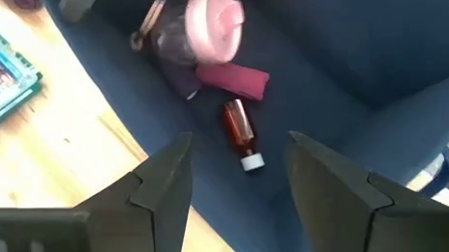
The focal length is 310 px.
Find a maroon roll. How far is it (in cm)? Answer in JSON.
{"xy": [235, 80], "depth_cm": 47.1}
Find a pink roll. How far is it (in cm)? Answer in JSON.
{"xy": [214, 15], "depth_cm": 34.5}
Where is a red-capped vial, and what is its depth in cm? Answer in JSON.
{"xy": [239, 135], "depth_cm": 44.4}
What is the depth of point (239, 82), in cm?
46.9
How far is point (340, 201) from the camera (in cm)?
6.9
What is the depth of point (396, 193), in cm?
6.2
